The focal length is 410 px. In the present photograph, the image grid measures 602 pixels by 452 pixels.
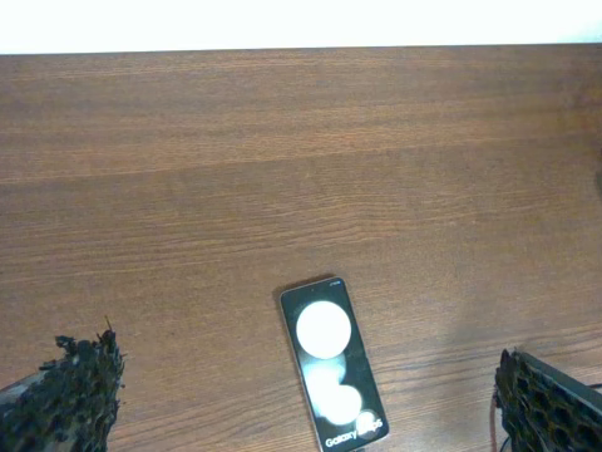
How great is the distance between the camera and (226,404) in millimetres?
389

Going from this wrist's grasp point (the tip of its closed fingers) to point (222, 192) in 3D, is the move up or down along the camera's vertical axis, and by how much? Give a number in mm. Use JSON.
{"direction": "up", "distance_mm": 70}

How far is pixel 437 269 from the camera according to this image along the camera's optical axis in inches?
18.15

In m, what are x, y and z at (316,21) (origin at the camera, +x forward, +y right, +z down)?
(0.472, 0.018, -0.237)

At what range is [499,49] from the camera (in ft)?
1.85

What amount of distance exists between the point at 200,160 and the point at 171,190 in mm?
46

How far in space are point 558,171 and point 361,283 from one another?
320 mm

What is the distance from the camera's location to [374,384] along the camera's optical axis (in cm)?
41.3

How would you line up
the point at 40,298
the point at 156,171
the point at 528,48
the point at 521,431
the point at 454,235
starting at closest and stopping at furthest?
the point at 521,431, the point at 40,298, the point at 156,171, the point at 454,235, the point at 528,48

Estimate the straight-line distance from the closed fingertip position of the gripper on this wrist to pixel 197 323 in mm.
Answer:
333

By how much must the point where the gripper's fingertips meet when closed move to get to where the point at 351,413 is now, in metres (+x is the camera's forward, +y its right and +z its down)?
(0.306, 0.048, 0.152)

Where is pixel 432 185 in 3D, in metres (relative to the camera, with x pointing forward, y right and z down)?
(0.489, 0.159, -0.050)

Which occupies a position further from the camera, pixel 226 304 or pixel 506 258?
pixel 506 258

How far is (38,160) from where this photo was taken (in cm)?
42.2

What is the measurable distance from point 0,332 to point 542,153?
0.65 metres

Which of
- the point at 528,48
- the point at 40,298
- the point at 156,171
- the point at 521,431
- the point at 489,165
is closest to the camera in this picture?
the point at 521,431

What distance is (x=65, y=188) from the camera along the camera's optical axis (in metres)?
0.42

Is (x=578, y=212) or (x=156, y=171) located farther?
(x=578, y=212)

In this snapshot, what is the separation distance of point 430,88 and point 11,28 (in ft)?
1.55

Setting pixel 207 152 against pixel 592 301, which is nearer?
pixel 207 152

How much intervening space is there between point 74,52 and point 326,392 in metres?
0.46

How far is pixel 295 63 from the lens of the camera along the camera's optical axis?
502 millimetres

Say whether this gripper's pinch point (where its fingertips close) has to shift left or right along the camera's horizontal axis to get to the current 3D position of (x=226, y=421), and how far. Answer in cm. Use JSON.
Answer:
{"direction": "left", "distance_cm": 7.3}

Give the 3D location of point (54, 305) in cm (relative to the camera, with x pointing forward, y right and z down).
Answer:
(38.9, -23.1, 7.5)

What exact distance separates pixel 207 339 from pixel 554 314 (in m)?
0.40

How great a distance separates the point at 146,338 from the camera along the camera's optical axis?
1.293 ft

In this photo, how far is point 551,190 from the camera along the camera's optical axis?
0.52 metres
